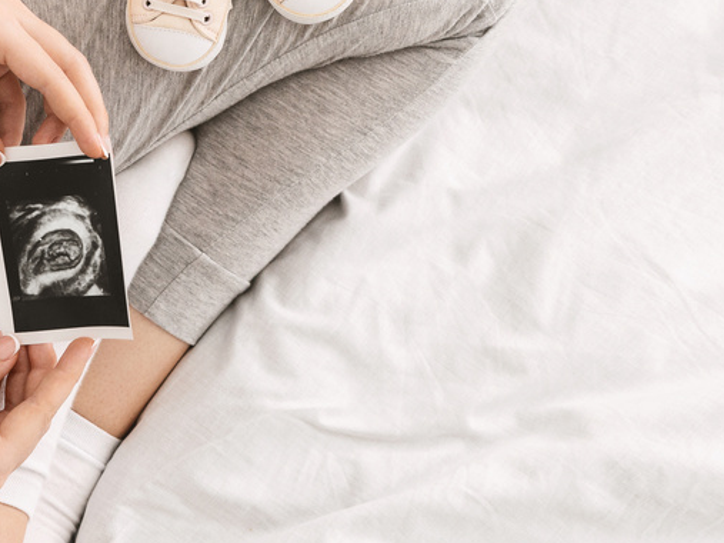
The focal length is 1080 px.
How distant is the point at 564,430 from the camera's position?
896 millimetres

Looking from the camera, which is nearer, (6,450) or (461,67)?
(6,450)

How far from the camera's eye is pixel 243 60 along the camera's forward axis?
2.95 feet

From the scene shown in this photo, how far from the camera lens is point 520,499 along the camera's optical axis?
2.85ft

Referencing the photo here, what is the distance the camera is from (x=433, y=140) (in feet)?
3.41

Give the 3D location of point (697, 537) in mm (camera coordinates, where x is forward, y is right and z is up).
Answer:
(858, 266, -211)

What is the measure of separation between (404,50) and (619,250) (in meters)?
0.26

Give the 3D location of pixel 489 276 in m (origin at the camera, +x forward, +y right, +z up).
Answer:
(0.97, 0.11, 0.00)

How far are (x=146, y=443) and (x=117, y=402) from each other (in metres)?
0.05

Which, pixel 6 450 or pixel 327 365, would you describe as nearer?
pixel 6 450

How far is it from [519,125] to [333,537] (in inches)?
17.1

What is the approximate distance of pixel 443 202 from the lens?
1009 millimetres

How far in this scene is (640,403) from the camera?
89 cm

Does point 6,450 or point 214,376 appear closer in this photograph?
point 6,450

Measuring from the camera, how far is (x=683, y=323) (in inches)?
36.7

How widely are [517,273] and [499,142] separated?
0.48 feet

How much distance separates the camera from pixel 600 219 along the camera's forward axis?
980 millimetres

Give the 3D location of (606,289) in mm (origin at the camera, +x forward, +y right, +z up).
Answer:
(952, 216, -16)

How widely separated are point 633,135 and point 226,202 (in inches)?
15.3

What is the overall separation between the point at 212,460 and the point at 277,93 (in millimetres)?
321

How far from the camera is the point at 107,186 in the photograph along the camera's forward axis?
795 mm
